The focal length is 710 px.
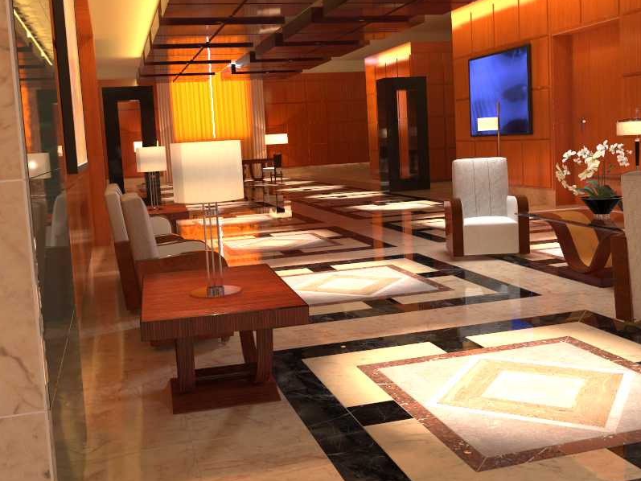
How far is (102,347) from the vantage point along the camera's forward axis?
4.59m

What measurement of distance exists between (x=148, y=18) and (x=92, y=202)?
8019 millimetres

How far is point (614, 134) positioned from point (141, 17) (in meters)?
10.4

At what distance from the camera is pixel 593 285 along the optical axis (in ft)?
18.4

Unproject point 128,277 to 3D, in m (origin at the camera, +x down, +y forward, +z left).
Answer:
(0.28, 5.35, 1.45)

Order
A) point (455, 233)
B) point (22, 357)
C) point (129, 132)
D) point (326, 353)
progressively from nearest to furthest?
1. point (22, 357)
2. point (326, 353)
3. point (455, 233)
4. point (129, 132)

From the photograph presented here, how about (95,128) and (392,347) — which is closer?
(392,347)

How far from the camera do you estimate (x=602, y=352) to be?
3986mm

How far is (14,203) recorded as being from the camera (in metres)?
1.76

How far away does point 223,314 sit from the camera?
3.05 m

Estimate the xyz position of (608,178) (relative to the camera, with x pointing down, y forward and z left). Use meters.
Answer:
(-0.75, 8.73, -3.49)

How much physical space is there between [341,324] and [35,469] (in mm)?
3119

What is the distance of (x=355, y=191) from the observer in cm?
1641

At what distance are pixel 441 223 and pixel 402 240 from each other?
5.16 ft

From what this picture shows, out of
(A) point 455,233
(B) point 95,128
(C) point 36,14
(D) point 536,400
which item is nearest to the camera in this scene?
(C) point 36,14

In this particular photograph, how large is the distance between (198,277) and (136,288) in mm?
1629

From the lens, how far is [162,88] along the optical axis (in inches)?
986

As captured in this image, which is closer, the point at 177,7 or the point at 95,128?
the point at 95,128

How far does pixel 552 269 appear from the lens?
20.7 ft

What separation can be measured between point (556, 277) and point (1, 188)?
5.07m

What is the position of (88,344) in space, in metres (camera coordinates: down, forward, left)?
(0.68, 4.66, 1.52)

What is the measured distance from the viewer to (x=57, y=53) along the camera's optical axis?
13.1 ft

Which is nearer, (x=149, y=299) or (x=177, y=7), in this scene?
(x=149, y=299)
